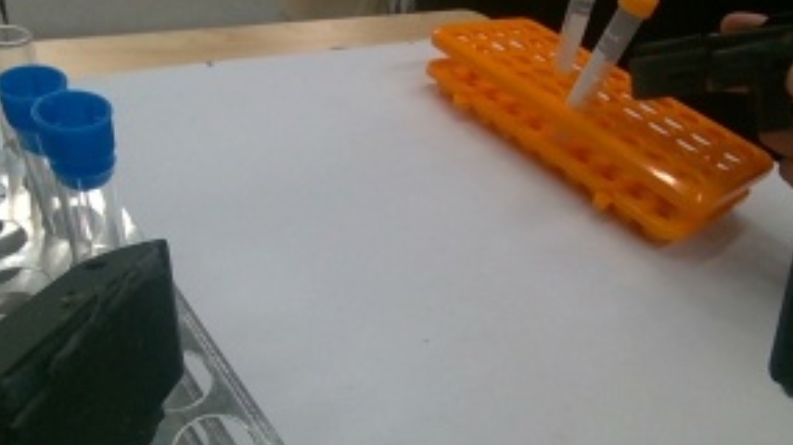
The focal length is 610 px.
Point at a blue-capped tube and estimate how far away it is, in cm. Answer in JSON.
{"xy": [73, 112], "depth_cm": 14.2}
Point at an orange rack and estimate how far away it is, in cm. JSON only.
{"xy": [663, 168], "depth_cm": 37.2}
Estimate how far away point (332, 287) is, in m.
0.296
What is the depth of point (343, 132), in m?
0.410
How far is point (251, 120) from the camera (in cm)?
39.6
